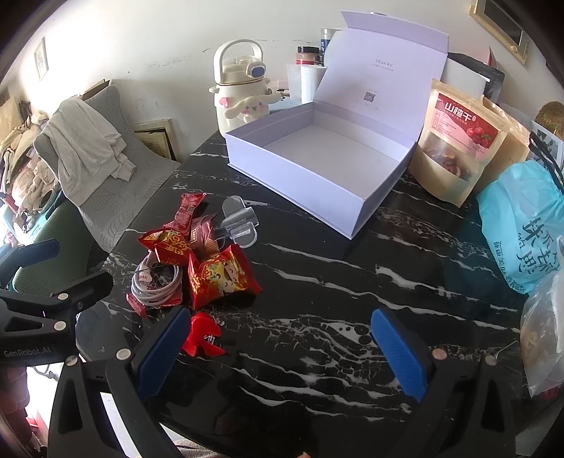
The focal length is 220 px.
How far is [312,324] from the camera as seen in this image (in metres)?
0.18

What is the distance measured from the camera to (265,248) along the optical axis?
22.5 cm

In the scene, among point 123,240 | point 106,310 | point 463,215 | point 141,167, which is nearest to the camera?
point 106,310

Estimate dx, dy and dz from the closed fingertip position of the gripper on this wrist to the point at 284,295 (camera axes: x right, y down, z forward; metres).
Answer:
(0.002, 0.011, 0.065)

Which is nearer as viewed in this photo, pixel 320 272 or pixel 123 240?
pixel 320 272

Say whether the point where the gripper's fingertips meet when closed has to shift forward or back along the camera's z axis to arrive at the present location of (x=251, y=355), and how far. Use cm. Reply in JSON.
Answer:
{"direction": "forward", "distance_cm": 3.3}

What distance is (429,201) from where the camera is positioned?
10.68 inches

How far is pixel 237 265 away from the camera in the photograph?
0.581ft

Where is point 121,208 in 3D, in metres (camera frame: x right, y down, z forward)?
(-0.567, -0.127, 0.615)

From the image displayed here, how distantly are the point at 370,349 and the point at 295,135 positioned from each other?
1.182ft

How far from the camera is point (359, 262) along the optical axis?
8.40 inches

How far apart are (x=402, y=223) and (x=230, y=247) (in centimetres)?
20.9

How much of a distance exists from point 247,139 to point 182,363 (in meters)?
0.31

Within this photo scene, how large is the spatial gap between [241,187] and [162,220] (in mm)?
116

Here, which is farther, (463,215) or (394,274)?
(463,215)

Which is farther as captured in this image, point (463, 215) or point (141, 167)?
point (141, 167)

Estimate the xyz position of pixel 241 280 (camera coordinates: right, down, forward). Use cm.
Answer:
(-3.3, 3.1, 17.8)

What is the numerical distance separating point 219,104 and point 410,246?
0.35m

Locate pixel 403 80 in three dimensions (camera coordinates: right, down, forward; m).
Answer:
(0.213, -0.285, 0.250)

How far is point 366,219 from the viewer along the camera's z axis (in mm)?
237

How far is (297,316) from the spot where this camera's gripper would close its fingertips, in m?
0.06

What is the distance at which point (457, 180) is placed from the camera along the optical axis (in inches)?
9.28

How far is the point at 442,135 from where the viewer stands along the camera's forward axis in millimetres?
221

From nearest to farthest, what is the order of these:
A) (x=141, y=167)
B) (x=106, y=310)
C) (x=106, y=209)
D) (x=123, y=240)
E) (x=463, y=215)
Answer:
(x=106, y=310) → (x=123, y=240) → (x=463, y=215) → (x=106, y=209) → (x=141, y=167)

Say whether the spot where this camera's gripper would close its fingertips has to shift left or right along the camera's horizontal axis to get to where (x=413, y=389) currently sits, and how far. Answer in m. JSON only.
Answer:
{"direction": "right", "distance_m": 0.049}

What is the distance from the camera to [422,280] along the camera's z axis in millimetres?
198

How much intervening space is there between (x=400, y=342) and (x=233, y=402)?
0.14 metres
